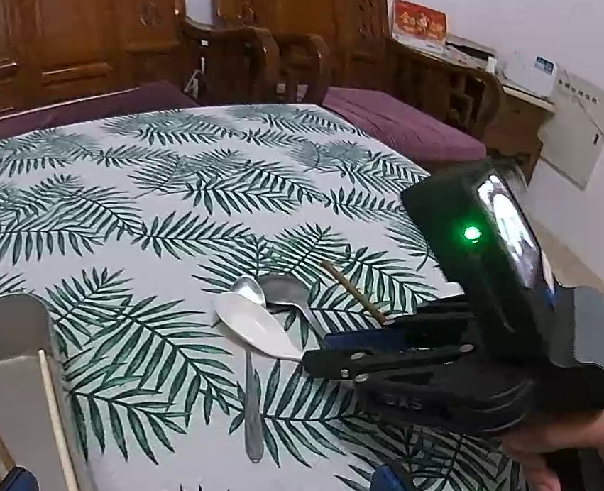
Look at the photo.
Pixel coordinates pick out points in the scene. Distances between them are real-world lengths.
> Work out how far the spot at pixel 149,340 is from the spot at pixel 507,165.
Approximately 180.3 cm.
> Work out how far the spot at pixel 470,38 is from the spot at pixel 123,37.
Approximately 152.3 cm.
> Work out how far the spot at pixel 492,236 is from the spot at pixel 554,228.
Approximately 188.8 cm.
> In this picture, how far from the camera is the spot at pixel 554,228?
Approximately 171.6 cm.
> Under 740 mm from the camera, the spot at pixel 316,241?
Yes.
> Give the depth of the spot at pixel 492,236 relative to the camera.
Approximately 15.7 cm.
